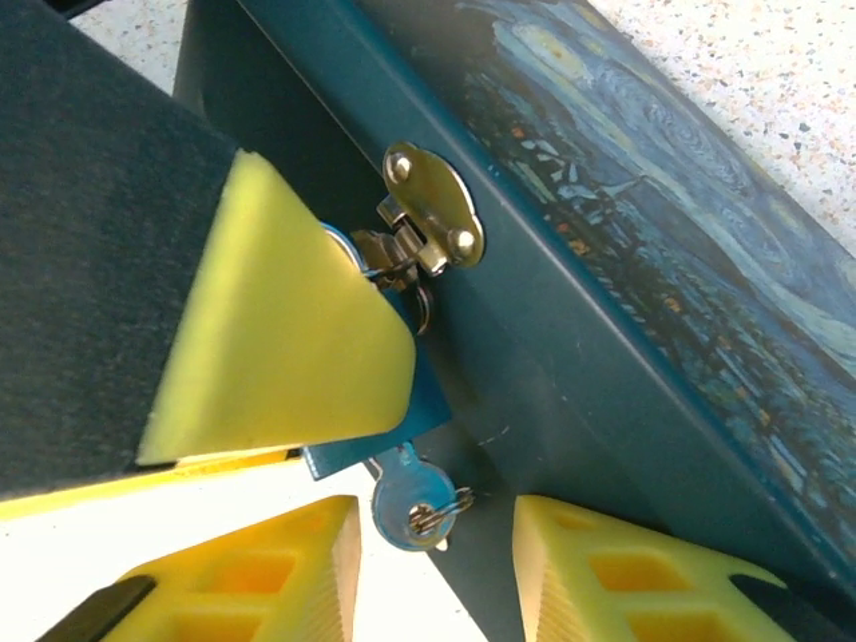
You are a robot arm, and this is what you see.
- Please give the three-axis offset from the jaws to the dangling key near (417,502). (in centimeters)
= left 0.3, then up 1.0, then back 0.5
